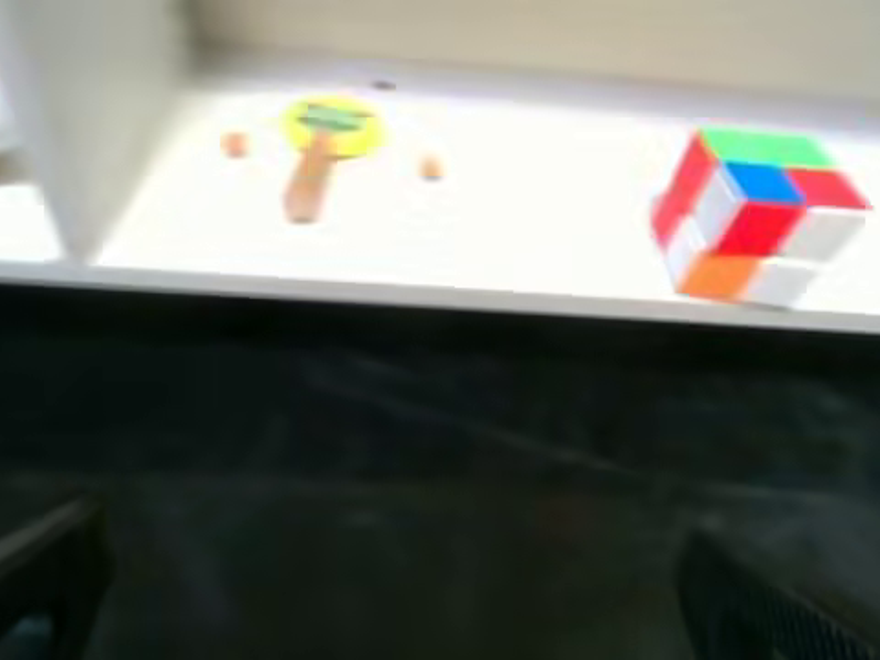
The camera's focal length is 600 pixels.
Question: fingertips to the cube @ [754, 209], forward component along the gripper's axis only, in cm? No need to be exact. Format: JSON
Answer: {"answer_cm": 14}

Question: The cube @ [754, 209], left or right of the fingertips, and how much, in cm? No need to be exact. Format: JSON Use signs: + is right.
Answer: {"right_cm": 13}

